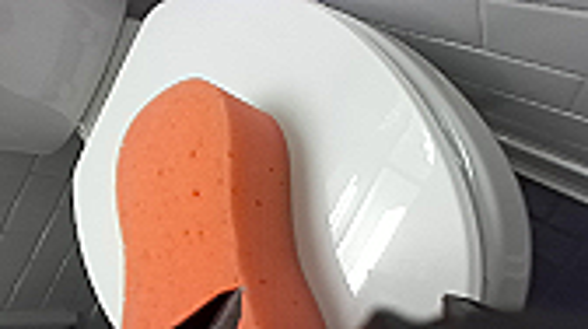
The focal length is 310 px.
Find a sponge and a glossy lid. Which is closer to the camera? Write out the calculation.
Sponge: at (201, 218), depth ≈ 17.0 cm
Glossy lid: at (369, 131), depth ≈ 19.3 cm
Comparison: 17.0 < 19.3
Closer: sponge
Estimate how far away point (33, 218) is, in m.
0.703
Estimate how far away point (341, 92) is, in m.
0.209
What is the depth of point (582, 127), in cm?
31.2
